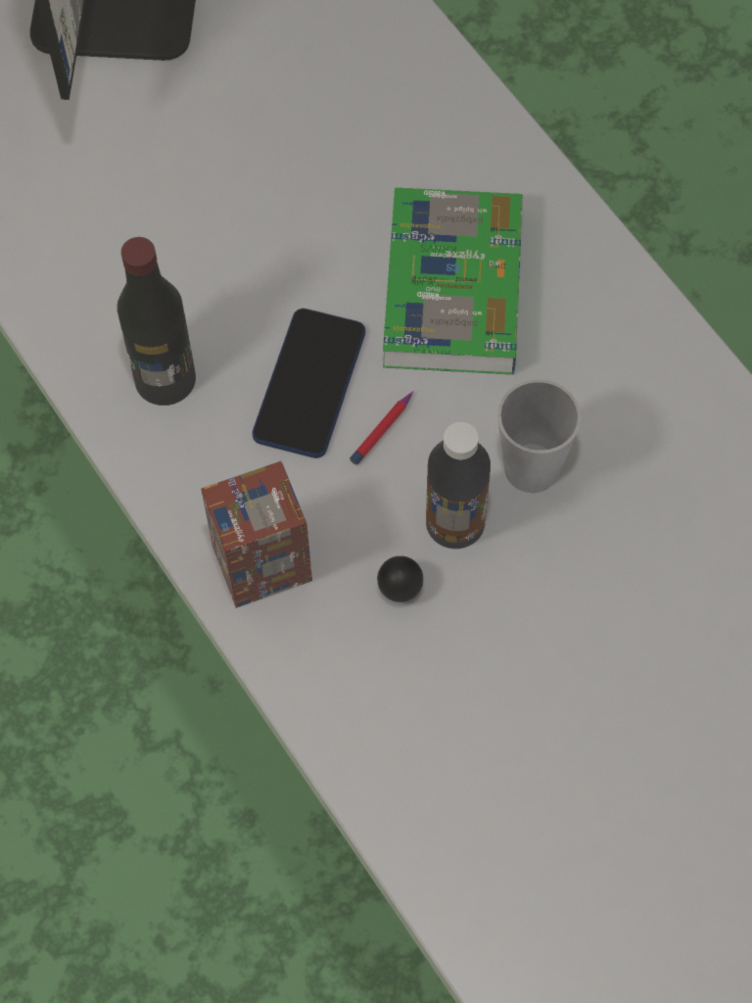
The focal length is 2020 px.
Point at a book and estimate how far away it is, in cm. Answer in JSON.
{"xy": [453, 281], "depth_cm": 197.3}
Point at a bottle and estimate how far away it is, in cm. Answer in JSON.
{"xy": [457, 488], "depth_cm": 177.5}
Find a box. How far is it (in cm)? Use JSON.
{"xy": [258, 534], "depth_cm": 175.5}
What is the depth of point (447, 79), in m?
2.117
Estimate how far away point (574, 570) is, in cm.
188.0
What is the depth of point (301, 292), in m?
2.009
